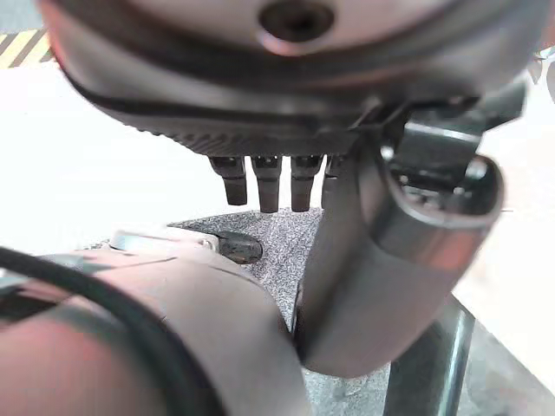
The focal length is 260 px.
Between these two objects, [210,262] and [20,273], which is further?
[210,262]

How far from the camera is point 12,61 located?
582 millimetres

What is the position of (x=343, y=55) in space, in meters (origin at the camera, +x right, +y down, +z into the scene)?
(0.010, -0.030, 0.047)

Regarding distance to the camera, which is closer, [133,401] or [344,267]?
[133,401]

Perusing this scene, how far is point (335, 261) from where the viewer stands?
7.1 cm

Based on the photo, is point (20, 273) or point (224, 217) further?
point (224, 217)

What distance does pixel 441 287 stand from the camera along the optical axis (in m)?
0.06

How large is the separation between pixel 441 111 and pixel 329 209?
0.114ft

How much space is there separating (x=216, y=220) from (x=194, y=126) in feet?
1.85

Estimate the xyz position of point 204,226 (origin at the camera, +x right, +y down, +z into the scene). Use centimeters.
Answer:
(-19.5, 1.5, 60.6)

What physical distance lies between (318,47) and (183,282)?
2.97 inches

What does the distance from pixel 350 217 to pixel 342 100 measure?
27 mm

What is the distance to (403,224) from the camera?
0.06m

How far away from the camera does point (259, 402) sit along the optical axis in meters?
0.06

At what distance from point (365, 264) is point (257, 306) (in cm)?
4.2

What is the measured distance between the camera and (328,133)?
6.5 cm

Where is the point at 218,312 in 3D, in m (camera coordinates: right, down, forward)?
(-0.019, 0.025, 0.072)

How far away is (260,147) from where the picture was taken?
0.08 meters

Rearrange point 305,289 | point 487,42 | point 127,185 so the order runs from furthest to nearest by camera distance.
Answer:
point 127,185 > point 305,289 > point 487,42

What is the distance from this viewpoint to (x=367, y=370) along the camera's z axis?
87mm

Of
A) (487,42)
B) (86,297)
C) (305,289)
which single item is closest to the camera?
(487,42)

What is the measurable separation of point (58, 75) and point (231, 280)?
2.559 feet

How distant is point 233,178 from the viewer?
0.15 metres
